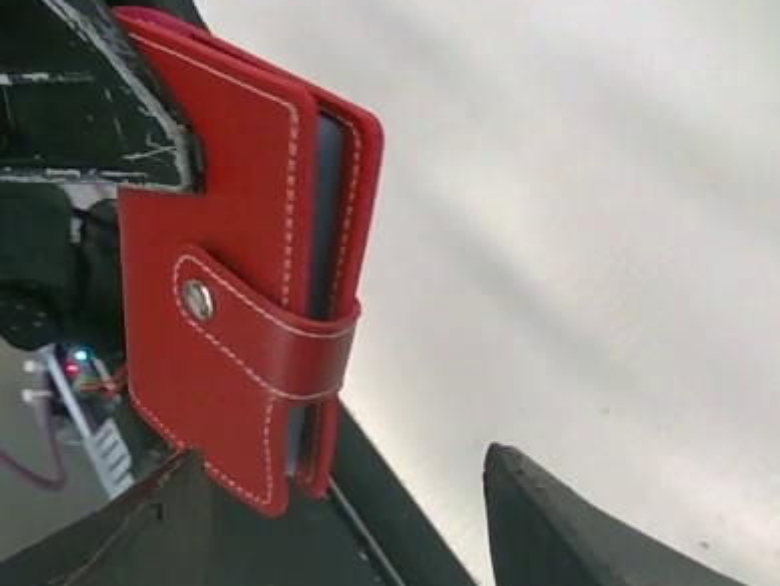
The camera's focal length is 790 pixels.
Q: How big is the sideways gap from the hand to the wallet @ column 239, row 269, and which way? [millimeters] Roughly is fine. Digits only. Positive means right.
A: -23
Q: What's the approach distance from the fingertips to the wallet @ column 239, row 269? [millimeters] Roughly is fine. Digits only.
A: 40
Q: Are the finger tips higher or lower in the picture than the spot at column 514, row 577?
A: higher
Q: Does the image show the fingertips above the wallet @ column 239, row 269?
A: no
